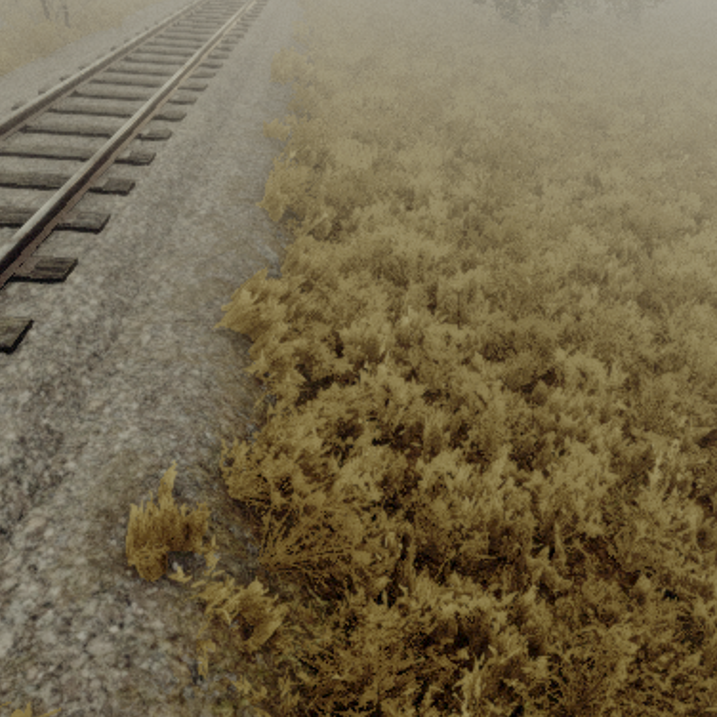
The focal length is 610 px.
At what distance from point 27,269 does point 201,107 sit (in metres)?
5.80

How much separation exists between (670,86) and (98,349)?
15.8 metres

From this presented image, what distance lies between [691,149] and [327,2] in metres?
18.6

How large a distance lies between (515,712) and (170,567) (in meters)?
1.98

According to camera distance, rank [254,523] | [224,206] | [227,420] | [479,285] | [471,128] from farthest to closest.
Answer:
[471,128]
[224,206]
[479,285]
[227,420]
[254,523]

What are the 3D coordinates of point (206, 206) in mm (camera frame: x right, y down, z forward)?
(-1765, -1766, 6921)

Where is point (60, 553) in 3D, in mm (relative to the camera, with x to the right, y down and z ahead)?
(-1572, 1018, 3176)

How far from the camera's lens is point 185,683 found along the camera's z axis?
287 cm

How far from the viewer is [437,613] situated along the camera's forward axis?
3.28 meters

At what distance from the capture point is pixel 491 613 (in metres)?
3.37

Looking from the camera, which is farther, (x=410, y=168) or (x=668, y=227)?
(x=410, y=168)

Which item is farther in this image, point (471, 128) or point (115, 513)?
point (471, 128)

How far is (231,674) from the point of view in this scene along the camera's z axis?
3037mm

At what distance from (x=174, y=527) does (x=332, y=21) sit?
21194mm

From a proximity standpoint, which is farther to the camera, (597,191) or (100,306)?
(597,191)

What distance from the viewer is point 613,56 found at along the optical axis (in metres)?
19.5

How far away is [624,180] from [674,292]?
11.2 ft

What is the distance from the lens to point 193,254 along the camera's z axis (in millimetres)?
5963

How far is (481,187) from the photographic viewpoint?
326 inches

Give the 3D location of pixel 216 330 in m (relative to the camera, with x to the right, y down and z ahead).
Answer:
(-1.18, -0.24, 4.96)

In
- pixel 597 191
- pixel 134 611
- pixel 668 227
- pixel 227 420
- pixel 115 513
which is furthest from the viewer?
pixel 597 191

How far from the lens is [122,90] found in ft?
33.4

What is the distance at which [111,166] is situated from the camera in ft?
23.8
